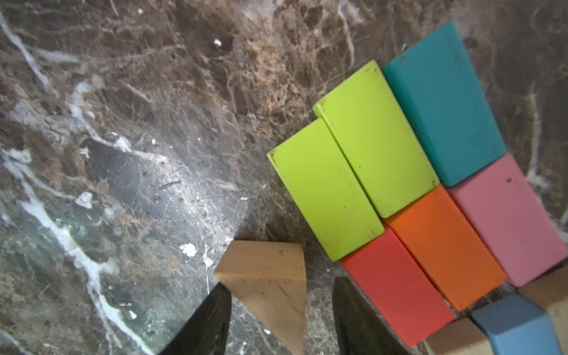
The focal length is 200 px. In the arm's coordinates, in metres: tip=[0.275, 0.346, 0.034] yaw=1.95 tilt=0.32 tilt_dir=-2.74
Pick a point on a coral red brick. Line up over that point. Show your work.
Coral red brick: at (396, 286)
Where the gripper would land: (284, 289)
Gap right in the image ≈ 0.056 m
Gap up in the image ≈ -0.002 m
Image right, in the arm's axes = (cos(yaw), sin(yaw)) = (cos(1.95), sin(1.95)) = (-0.370, 0.929)
Image up, in the arm's axes = (-sin(yaw), cos(yaw)) = (-0.929, -0.370)
Move = gap right * image right + gap up * image up = 0.056 * (-0.370, 0.929) + (-0.002) * (-0.929, -0.370) = (-0.019, 0.053) m
New position = tip + move = (0.275, 0.346) + (-0.019, 0.053) = (0.256, 0.399) m
Length of the move = sqrt((-0.019)^2 + 0.053^2) = 0.056 m
Lined up to begin with (within 0.02 m)? 0.056 >= 0.02, so no
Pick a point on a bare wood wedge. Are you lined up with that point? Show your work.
Bare wood wedge: at (267, 277)
Where the gripper would land: (284, 289)
Gap right in the image ≈ -0.007 m
Gap up in the image ≈ 0.012 m
Image right, in the arm's axes = (cos(yaw), sin(yaw)) = (cos(1.95), sin(1.95)) = (-0.370, 0.929)
Image up, in the arm's axes = (-sin(yaw), cos(yaw)) = (-0.929, -0.370)
Move = gap right * image right + gap up * image up = -0.007 * (-0.370, 0.929) + 0.012 * (-0.929, -0.370) = (-0.009, -0.011) m
New position = tip + move = (0.275, 0.346) + (-0.009, -0.011) = (0.266, 0.335) m
Length of the move = sqrt((-0.009)^2 + (-0.011)^2) = 0.014 m
Lined up (within 0.02 m)? 0.014 < 0.02, so yes
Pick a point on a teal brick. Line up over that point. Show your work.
Teal brick: at (443, 101)
Where the gripper would land: (284, 289)
Gap right in the image ≈ 0.068 m
Gap up in the image ≈ 0.082 m
Image right, in the arm's axes = (cos(yaw), sin(yaw)) = (cos(1.95), sin(1.95)) = (-0.370, 0.929)
Image up, in the arm's axes = (-sin(yaw), cos(yaw)) = (-0.929, -0.370)
Move = gap right * image right + gap up * image up = 0.068 * (-0.370, 0.929) + 0.082 * (-0.929, -0.370) = (-0.101, 0.033) m
New position = tip + move = (0.275, 0.346) + (-0.101, 0.033) = (0.174, 0.379) m
Length of the move = sqrt((-0.101)^2 + 0.033^2) = 0.106 m
Lined up to begin with (within 0.02 m)? 0.106 >= 0.02, so no
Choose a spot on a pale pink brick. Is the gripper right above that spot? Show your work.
Pale pink brick: at (507, 221)
Where the gripper would land: (284, 289)
Gap right in the image ≈ 0.105 m
Gap up in the image ≈ 0.031 m
Image right, in the arm's axes = (cos(yaw), sin(yaw)) = (cos(1.95), sin(1.95)) = (-0.370, 0.929)
Image up, in the arm's axes = (-sin(yaw), cos(yaw)) = (-0.929, -0.370)
Move = gap right * image right + gap up * image up = 0.105 * (-0.370, 0.929) + 0.031 * (-0.929, -0.370) = (-0.068, 0.086) m
New position = tip + move = (0.275, 0.346) + (-0.068, 0.086) = (0.207, 0.432) m
Length of the move = sqrt((-0.068)^2 + 0.086^2) = 0.110 m
Lined up (within 0.02 m)? 0.110 >= 0.02, so no
